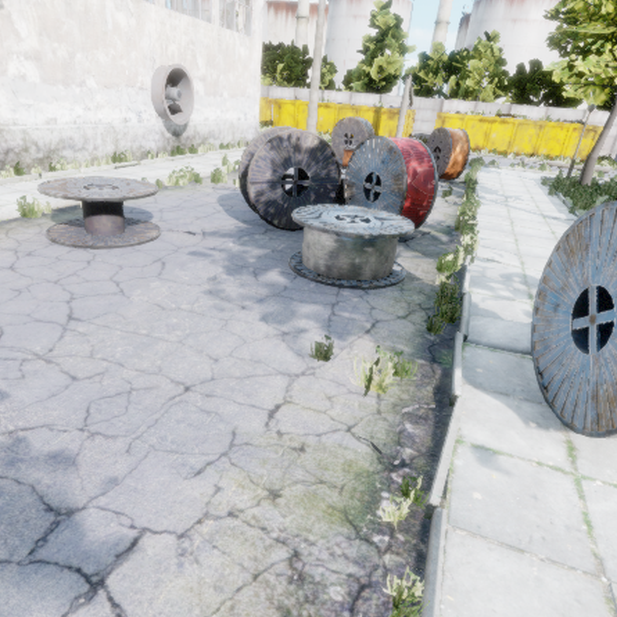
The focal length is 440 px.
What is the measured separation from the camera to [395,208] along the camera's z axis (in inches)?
365

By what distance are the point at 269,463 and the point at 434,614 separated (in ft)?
5.09

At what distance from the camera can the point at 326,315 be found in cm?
614

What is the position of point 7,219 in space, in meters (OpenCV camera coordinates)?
(-6.13, -1.79, 8.88)

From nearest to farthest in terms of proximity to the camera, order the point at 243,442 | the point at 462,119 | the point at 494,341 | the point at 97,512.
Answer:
1. the point at 97,512
2. the point at 243,442
3. the point at 494,341
4. the point at 462,119

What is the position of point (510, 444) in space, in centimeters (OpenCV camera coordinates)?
(181, 123, 402)

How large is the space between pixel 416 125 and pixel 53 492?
45854mm

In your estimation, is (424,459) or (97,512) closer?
(97,512)

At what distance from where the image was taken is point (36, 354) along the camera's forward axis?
4603mm

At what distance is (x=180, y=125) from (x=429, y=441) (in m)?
19.4

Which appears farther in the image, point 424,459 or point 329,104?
point 329,104

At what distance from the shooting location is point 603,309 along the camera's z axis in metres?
4.42

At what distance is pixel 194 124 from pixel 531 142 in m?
26.3

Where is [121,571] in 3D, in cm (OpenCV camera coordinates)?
(-113, 159, 258)

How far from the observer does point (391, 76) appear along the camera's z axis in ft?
144

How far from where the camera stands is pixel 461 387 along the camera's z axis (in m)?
4.53

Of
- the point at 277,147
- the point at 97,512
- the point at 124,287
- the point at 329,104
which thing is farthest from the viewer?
the point at 329,104

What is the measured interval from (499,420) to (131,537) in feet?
11.1

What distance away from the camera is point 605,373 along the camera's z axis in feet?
12.7

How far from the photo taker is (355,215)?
799 centimetres

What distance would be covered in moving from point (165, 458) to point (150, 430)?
0.38m

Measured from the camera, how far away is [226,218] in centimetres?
1053

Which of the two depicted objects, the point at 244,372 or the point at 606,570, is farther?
the point at 244,372
